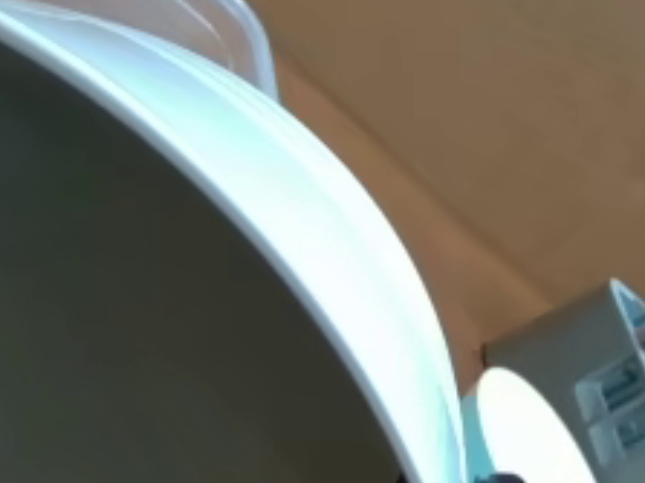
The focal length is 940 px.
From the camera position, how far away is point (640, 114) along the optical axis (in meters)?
0.715

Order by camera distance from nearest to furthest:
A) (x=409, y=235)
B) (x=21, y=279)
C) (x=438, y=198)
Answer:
(x=21, y=279), (x=409, y=235), (x=438, y=198)

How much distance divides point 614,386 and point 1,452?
0.489 meters

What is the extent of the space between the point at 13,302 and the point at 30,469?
0.025 metres

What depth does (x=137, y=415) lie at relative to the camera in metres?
0.139

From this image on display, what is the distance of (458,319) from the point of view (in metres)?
0.648

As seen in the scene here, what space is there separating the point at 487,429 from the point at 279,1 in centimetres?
33.6

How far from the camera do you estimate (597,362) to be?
0.587 meters

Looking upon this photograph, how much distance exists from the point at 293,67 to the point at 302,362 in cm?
56.4

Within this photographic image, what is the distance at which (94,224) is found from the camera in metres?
0.128

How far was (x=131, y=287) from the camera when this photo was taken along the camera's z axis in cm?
13.1

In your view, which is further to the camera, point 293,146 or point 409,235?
point 409,235

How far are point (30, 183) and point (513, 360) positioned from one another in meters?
0.536

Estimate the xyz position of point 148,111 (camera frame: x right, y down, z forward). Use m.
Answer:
(-0.014, -0.011, 0.081)

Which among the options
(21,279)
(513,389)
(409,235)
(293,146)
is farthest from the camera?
(409,235)

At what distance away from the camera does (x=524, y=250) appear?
809 mm

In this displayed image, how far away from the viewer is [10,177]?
0.128 meters

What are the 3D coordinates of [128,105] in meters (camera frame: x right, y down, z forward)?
(-0.016, -0.011, 0.081)

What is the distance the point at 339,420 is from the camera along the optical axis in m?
0.121

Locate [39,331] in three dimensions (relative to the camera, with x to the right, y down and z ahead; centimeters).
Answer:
(-3.9, 1.2, 13.9)

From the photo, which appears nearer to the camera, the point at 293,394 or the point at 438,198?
the point at 293,394

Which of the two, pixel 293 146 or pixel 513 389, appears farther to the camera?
pixel 513 389
